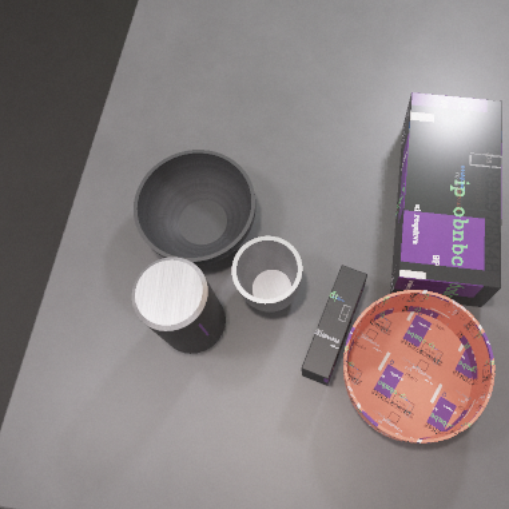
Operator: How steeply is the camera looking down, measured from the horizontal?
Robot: 71 degrees.
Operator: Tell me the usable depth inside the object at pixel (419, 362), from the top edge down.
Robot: 6.4 cm.
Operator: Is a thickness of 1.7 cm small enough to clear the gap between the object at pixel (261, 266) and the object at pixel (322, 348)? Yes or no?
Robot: Yes.
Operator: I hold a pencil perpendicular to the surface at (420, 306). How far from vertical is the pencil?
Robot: 86 degrees.
